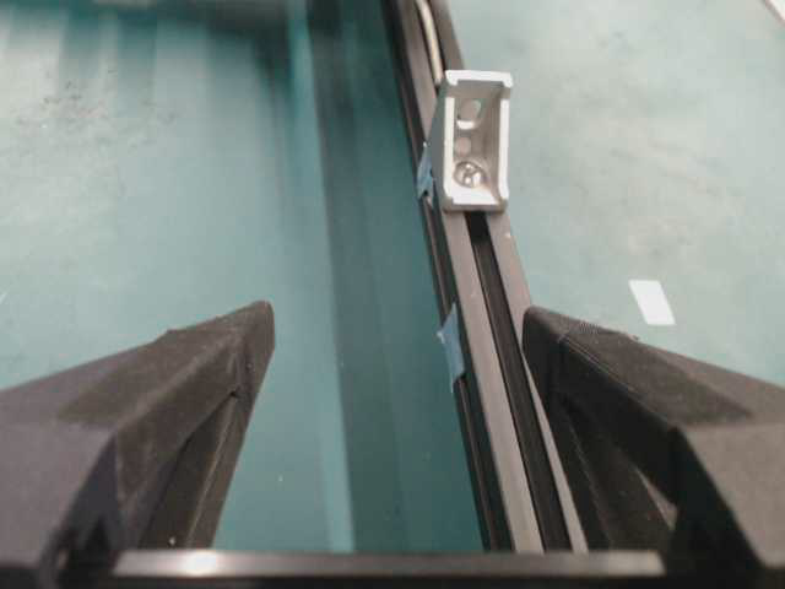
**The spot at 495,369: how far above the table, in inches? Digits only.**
1.4

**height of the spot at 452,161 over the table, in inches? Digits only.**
1.7

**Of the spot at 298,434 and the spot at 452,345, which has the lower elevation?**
spot at 298,434

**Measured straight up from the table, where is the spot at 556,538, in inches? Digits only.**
1.3

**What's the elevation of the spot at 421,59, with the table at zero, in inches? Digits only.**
1.3

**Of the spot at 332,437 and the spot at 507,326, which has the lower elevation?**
spot at 332,437

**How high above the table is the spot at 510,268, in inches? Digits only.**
1.4

